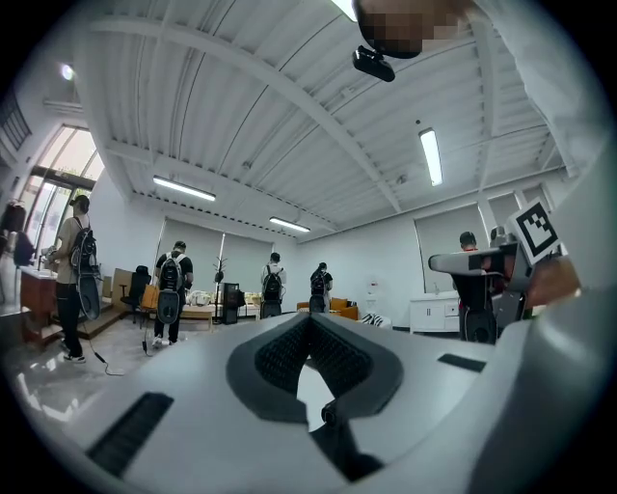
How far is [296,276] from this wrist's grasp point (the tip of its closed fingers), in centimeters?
515.2

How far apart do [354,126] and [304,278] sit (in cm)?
437.5

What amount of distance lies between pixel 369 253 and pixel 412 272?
1.134m

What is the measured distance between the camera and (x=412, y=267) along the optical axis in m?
2.837

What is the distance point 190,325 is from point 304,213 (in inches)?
145.41

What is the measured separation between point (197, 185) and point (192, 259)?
2034 millimetres

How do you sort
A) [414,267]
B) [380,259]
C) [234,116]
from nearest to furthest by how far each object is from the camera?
[234,116] < [414,267] < [380,259]

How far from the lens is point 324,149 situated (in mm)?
1786

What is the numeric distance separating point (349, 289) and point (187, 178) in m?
4.487

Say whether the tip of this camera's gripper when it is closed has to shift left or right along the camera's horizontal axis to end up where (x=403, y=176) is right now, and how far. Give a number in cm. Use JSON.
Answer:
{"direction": "right", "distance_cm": 136.8}

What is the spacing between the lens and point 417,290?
8.643 feet

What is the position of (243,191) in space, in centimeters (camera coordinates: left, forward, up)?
(119.4, 250.0, 96.0)

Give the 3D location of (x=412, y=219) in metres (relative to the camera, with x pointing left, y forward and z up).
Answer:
(-2.505, 3.029, 0.564)

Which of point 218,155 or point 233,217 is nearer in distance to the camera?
point 218,155

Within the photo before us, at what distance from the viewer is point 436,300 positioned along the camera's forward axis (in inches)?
77.04

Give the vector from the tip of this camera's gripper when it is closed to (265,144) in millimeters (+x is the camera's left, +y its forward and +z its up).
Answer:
(572, 1590, 1385)

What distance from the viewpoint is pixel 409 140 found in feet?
4.812

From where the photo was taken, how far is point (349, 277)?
12.511 feet

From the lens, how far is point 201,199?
2.914 metres

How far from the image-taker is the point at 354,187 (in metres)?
2.589

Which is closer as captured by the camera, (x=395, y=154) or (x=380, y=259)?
(x=395, y=154)

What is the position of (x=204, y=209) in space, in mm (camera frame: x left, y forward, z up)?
(2788, 3426, 901)

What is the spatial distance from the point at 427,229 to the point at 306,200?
9.429 feet

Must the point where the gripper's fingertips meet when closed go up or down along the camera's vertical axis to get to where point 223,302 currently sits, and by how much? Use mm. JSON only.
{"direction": "down", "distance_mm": 1451}

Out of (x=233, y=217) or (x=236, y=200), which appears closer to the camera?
(x=236, y=200)

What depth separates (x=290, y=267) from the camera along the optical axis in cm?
531.5

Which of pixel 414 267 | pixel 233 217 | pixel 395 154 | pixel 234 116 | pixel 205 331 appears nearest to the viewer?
pixel 234 116
